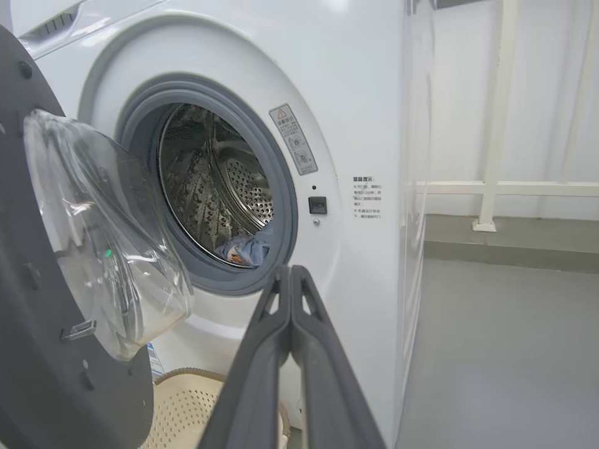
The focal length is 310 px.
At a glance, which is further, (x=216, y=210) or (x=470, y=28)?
(x=470, y=28)

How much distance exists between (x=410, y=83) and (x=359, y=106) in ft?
0.176

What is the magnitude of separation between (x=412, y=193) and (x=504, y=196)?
2.781ft

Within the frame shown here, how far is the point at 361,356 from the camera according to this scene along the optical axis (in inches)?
15.81

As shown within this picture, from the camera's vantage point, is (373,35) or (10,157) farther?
(373,35)

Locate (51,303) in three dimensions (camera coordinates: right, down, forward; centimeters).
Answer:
(-14.3, 4.6, 16.5)

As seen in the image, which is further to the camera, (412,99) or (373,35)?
(412,99)

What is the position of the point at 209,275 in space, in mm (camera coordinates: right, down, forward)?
(-152, 87, 507)

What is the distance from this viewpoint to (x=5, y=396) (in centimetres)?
14.1

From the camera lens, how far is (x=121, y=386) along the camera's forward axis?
20.6 cm

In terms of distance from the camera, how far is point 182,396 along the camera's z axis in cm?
55.3

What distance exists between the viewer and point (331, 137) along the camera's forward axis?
30.6 centimetres

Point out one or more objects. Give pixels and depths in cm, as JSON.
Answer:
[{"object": "drum", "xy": [219, 181], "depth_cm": 73.3}, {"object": "white railing", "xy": [506, 188], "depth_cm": 94.2}]

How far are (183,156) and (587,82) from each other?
1.059 meters

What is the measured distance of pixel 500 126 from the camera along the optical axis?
89.0cm

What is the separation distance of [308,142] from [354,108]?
6.5cm

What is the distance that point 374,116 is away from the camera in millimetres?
283

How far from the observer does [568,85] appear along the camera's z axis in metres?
0.845
